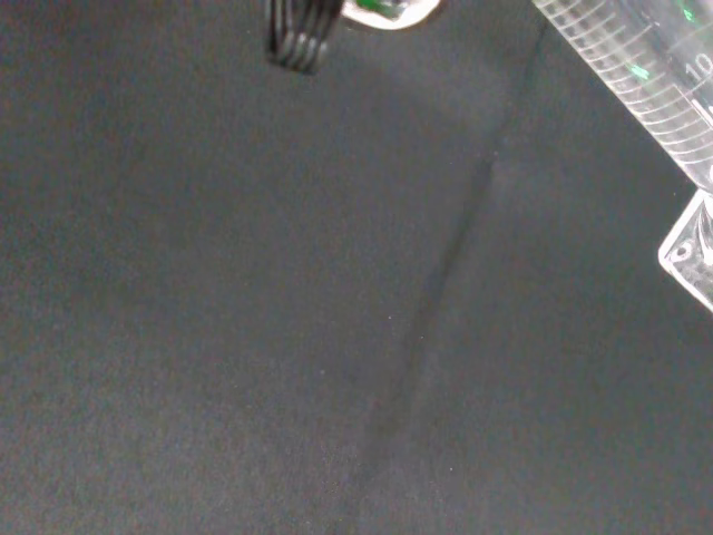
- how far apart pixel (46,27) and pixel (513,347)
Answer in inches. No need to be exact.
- 9 in
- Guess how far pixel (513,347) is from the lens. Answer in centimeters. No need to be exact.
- 32 cm
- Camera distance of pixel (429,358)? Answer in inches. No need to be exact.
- 12 in
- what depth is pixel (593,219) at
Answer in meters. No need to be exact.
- 0.33 m
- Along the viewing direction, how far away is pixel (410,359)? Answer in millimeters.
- 299 mm
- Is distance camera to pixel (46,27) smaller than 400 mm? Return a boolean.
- True
